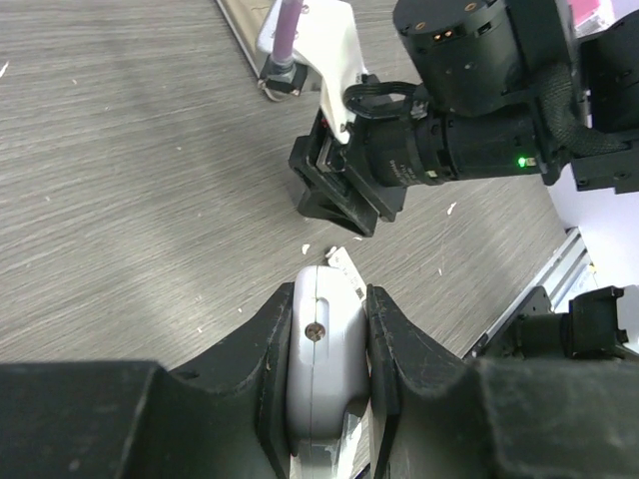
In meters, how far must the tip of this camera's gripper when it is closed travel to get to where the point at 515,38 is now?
0.140

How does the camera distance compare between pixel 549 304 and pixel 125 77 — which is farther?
pixel 549 304

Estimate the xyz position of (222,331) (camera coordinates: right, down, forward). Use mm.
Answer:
(-71, 68, 320)

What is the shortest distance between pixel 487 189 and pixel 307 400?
1.828 feet

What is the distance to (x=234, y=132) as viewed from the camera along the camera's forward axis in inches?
14.36

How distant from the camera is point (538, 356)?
509mm

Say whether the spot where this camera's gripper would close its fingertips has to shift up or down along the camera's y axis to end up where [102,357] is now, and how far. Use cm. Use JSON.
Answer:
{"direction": "down", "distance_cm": 5.5}

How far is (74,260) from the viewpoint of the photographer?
0.274 metres

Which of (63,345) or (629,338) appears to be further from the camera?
(629,338)

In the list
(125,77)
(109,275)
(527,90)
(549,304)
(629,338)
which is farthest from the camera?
(549,304)

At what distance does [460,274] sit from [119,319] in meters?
0.374

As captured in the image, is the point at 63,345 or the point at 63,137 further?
the point at 63,137

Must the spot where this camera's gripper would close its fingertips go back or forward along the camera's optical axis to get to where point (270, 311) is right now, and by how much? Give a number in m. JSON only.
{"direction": "back", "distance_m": 0.036}

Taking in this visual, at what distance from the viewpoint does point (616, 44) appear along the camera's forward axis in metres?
0.202

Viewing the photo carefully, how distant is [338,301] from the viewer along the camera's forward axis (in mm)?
112

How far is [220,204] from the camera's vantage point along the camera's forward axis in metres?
0.343

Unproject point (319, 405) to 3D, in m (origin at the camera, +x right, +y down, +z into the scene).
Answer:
(0.000, 0.038, 0.097)

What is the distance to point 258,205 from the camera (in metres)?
0.363

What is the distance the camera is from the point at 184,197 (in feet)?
1.069

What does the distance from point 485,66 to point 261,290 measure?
0.231 m

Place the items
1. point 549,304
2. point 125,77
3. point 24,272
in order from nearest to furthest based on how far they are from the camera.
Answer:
1. point 24,272
2. point 125,77
3. point 549,304

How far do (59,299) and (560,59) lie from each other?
0.299 m

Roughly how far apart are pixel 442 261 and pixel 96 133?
368 mm

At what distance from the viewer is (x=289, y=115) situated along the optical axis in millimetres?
405

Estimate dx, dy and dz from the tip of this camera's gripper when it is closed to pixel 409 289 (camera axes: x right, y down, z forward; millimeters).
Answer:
(92, 34, 301)

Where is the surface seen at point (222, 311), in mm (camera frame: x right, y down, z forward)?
(-72, 54, 323)

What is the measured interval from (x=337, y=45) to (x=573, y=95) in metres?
0.125
